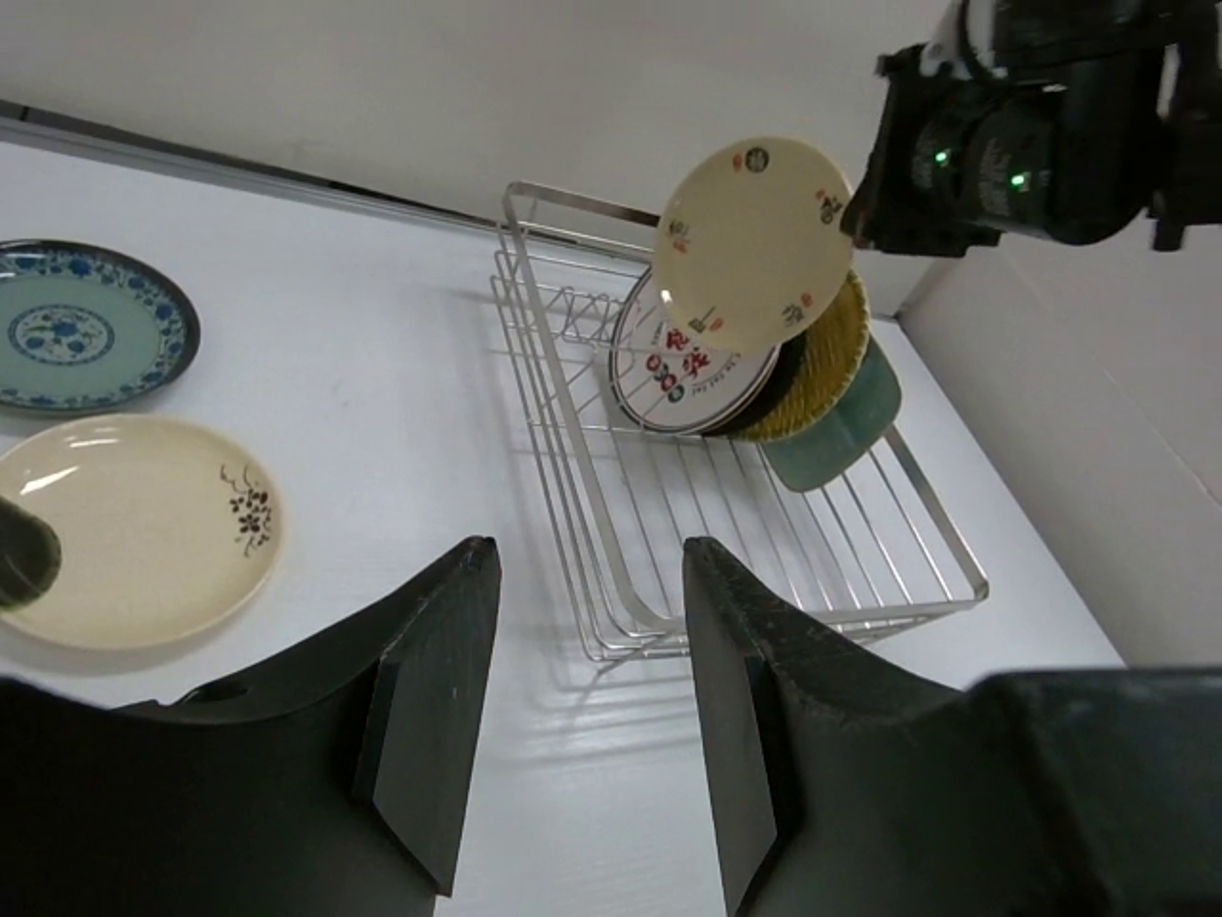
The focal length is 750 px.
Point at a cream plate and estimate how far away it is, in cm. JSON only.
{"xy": [163, 511], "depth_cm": 43.0}
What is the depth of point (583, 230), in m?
0.815
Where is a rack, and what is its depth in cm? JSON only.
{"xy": [867, 553], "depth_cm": 68.3}
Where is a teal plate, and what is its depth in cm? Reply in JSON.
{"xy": [100, 329], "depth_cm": 48.2}
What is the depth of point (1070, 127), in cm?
27.0
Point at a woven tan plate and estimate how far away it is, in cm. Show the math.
Pixel: (837, 339)
Opposite edges: (772, 440), (866, 301)
Span in the image = sqrt((866 - 772)^2 + (440 - 301)^2) = 168 px
Physical span ≈ 13.3 cm
Depth = focal length * physical span / span in the image = 750 * 13.3 / 168 = 59.4 cm
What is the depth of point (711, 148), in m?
0.779
